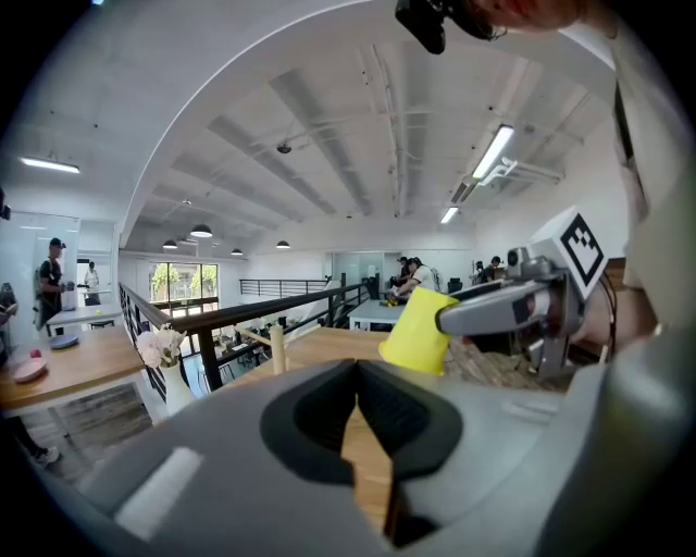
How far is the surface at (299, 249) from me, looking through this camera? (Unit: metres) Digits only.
6.66
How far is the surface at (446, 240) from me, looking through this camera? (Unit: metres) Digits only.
5.49
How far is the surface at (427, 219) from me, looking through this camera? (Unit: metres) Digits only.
5.64
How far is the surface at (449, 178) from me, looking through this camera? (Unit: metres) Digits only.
3.25
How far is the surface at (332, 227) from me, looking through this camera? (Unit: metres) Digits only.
6.42
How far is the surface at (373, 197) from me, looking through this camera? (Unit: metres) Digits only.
4.89
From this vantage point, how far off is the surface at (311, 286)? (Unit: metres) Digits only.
6.58
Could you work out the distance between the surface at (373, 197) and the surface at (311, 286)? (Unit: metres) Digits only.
4.11
